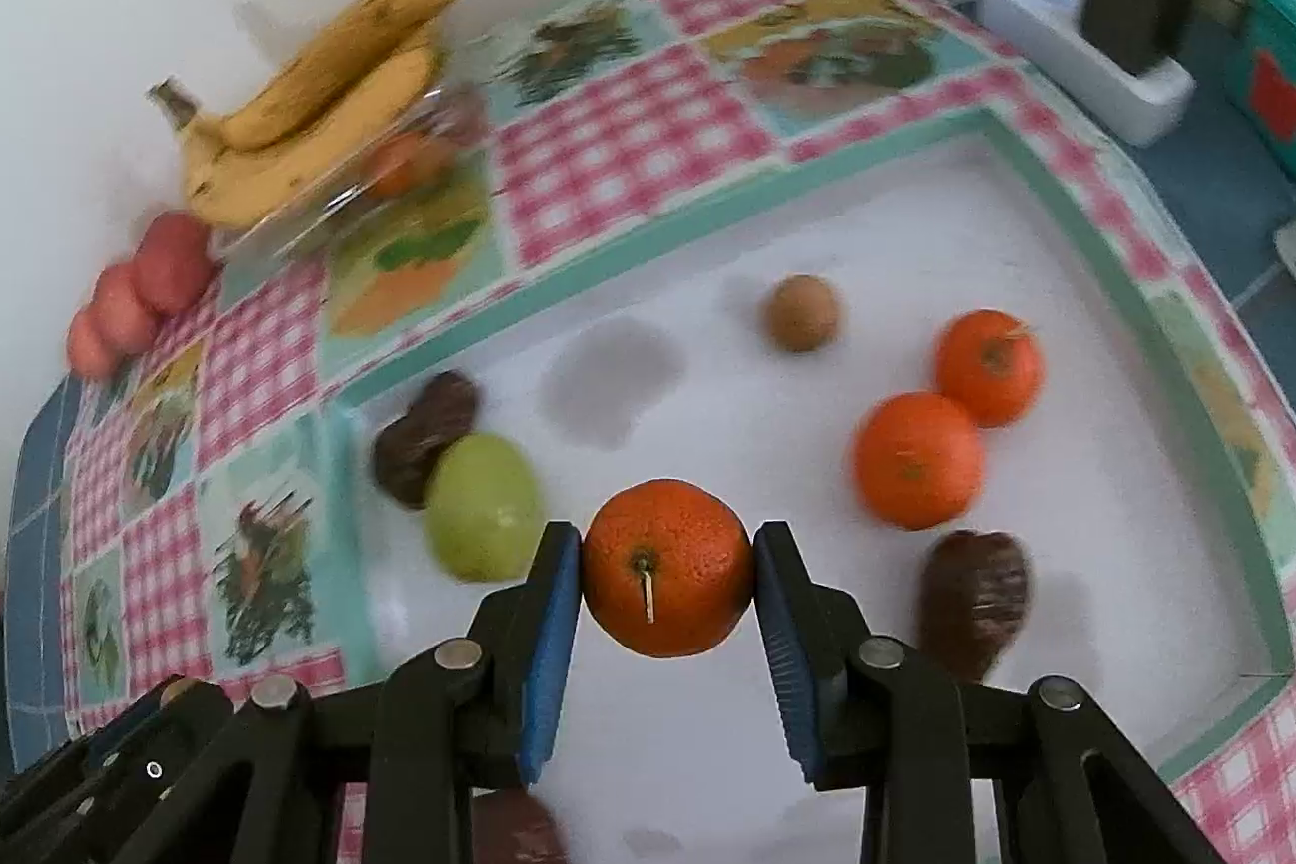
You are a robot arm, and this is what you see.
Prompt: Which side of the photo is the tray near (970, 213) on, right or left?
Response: right

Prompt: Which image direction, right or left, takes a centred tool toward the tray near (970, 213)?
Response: right

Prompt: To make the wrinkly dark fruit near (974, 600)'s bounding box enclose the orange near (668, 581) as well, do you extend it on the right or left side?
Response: left

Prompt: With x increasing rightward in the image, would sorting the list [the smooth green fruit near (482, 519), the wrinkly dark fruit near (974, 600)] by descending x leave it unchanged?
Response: no

